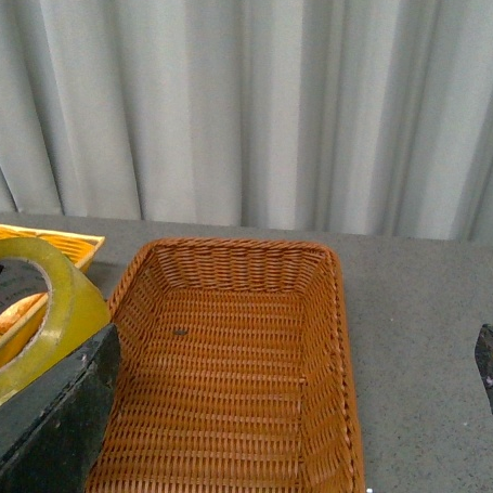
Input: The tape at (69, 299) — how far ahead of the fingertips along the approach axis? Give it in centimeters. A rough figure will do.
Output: approx. 11 centimeters
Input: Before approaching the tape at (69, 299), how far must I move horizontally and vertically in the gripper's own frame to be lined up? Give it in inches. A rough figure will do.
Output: 4 inches left, 3 inches down
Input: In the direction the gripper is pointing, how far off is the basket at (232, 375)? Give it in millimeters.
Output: approx. 229 millimeters
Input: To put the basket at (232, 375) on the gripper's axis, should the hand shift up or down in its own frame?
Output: down
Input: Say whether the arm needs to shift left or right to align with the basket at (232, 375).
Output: left
